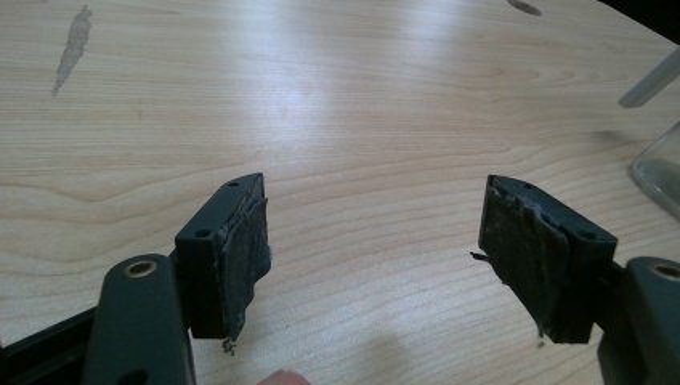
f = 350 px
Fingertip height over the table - 36 mm.
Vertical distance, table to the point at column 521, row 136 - 0 mm.
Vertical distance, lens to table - 116 mm.
